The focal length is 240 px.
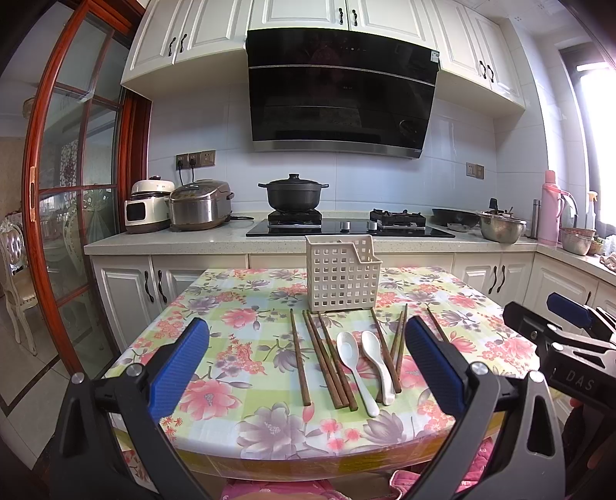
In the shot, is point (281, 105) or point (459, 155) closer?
point (281, 105)

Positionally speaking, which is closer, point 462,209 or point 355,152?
point 355,152

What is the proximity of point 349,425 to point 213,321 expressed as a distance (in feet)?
1.080

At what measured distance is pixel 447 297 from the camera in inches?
20.76

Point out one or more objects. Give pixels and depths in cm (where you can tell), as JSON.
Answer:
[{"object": "black pot", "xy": [295, 194], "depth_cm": 90.9}, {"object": "white perforated utensil basket", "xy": [342, 277], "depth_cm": 46.5}, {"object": "floral table", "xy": [216, 385], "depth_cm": 27.3}, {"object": "red-framed glass door", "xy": [58, 200]}]

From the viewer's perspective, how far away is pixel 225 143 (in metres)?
1.180

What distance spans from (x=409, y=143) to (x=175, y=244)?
1197 millimetres

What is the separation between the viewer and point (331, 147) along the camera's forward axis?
1.125 metres

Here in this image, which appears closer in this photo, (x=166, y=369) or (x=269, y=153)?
(x=166, y=369)

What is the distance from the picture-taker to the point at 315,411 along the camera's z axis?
240mm

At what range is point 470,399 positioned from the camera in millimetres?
54

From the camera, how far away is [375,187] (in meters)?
1.274

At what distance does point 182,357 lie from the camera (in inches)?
3.32

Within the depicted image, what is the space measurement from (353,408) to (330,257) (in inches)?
10.88

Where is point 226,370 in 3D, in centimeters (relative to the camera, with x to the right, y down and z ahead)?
(-11.8, 17.2, 30.4)

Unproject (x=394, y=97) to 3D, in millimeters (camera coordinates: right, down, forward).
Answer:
(423, -754, 914)

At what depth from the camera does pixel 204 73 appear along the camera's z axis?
2.917ft

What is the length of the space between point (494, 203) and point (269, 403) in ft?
4.662
